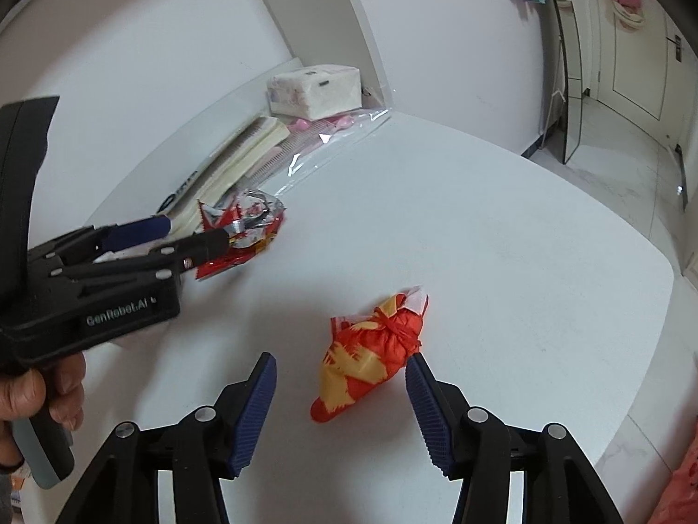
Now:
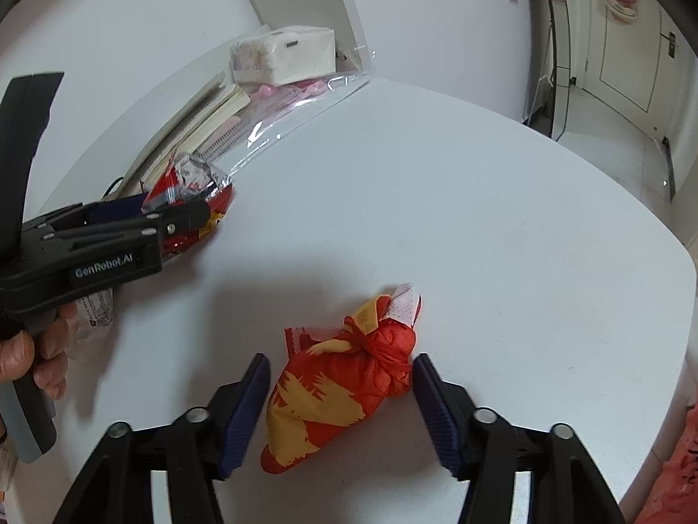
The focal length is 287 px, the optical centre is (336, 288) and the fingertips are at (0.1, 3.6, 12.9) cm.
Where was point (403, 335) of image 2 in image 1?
[414, 319]
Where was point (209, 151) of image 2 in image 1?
[255, 176]
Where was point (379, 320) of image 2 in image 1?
[397, 308]
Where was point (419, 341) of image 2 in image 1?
[424, 326]
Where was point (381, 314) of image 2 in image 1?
[398, 305]
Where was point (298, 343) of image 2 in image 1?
[339, 327]
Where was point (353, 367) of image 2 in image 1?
[380, 340]
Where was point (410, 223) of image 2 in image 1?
[424, 241]
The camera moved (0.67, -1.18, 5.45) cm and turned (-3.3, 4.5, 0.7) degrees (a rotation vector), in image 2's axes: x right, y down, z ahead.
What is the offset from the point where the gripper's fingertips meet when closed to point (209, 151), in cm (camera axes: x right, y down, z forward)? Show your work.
Match in image 1: (255, 176)
Lens distortion: too large to triangulate
Depth ≈ 26.3 cm
Right of the camera ≈ -13.7 cm
Down from the camera ≈ -14.8 cm
From the fingertips = (right, down, depth) − fingertips = (-13.7, -14.8, 26.3) − (0.1, 3.6, 12.9) = (-13.8, -18.4, 13.4) cm
Between the fingers? no
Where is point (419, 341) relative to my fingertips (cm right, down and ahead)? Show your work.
Match in image 1: (424, 326)
Lens distortion: small
With the camera's turn undone = (424, 326) rotated by (3.3, -4.5, -0.7) degrees = (400, 308)
Parallax in y = 308 − 341 = -33 px
Pixels from centre = 308 − 288 = 20 px
Depth = (focal length × move down − pixels from centre × move ahead) / parallax = (287 × (-1.18) − 20 × 5.45) / (-33) = (-338.66 − 109) / (-33) = -447.66 / (-33) = 13.6 cm
Right of the camera ≈ 4.1 cm
Down from the camera ≈ 2.6 cm
From the fingertips = (right, down, depth) − fingertips = (4.1, 2.6, 13.6) − (0.1, 3.6, 12.9) = (4.0, -1.0, 0.7) cm
Between the fingers? maybe
